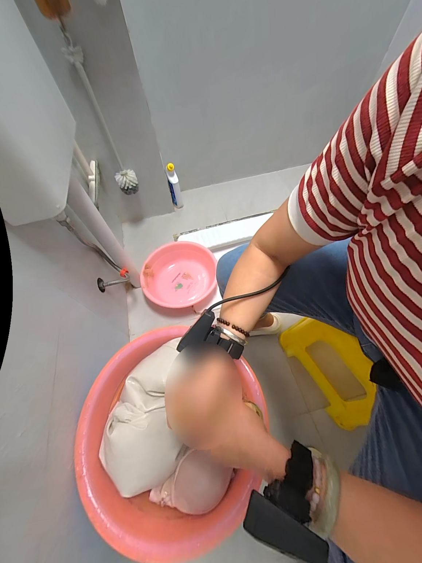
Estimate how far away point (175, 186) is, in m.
1.008
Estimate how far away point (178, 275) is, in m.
0.824
